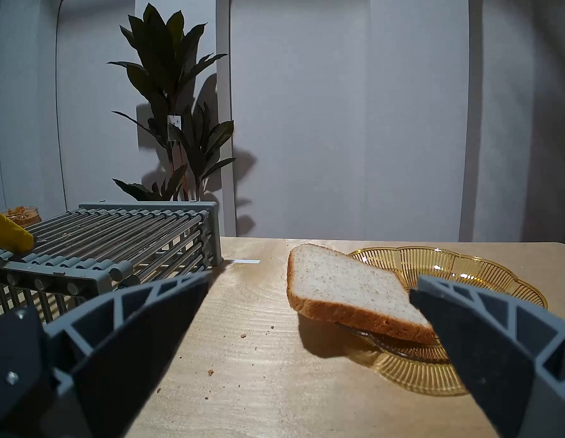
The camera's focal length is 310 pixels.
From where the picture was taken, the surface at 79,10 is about 179 centimeters away.
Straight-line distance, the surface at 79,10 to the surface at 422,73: 222 centimeters.
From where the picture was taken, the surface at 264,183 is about 187 centimeters away.
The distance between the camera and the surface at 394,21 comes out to 134 centimeters.
